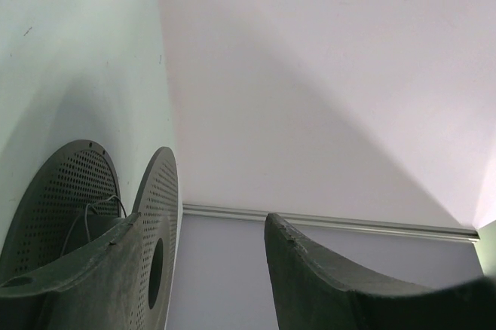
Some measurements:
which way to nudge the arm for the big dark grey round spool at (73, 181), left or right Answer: left
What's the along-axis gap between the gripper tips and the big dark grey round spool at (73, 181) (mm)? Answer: 68 mm
